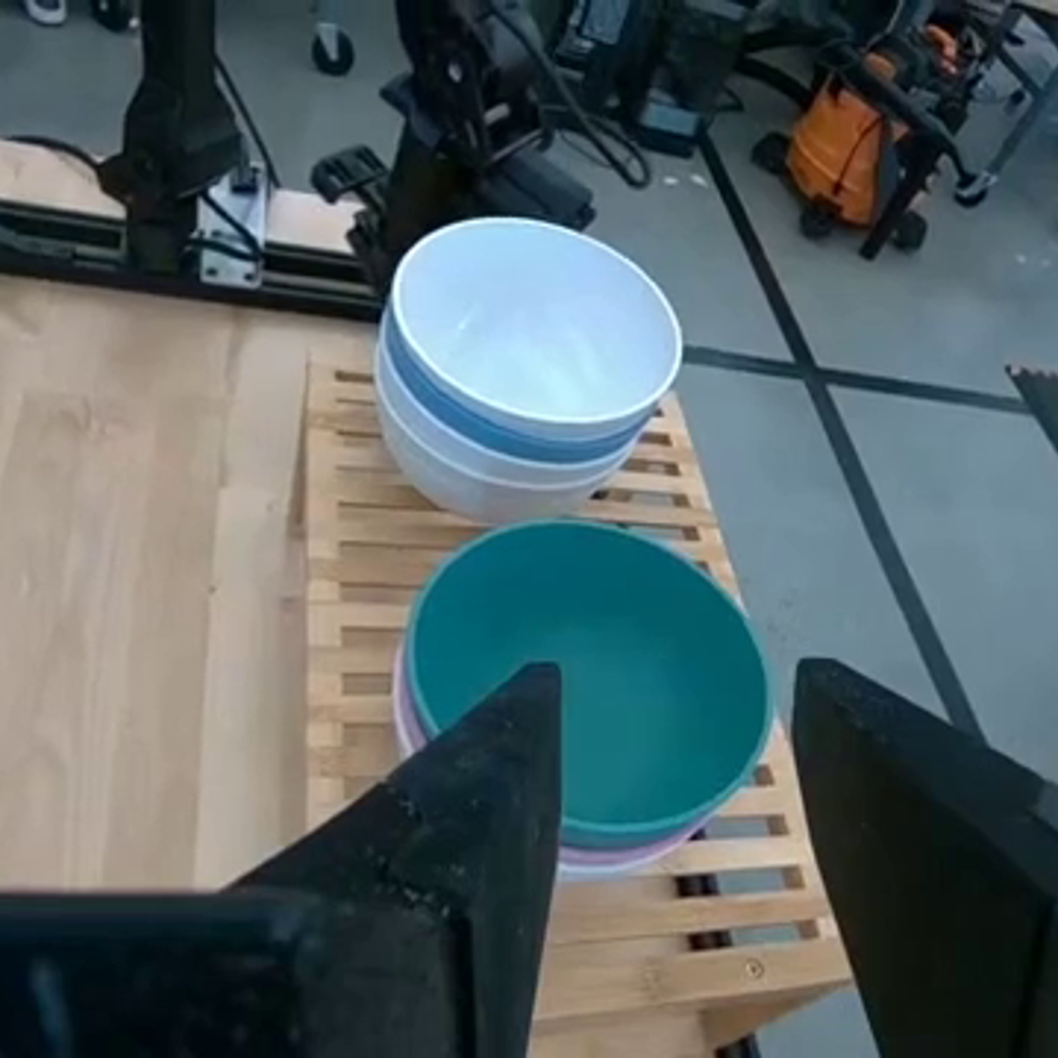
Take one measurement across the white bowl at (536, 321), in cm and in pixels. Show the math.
Actual size ≈ 14.8 cm
Edges: (404, 261), (665, 392)
Size in pixels = √((665 - 404)² + (392 - 261)²) = 292 px
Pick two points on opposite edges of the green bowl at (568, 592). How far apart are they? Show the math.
Actual size ≈ 14.7 cm
Edges: (448, 561), (736, 788)
Size in pixels = √((736 - 448)² + (788 - 561)²) = 367 px
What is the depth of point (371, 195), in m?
0.709
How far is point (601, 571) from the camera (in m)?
0.437
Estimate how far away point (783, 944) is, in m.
0.449
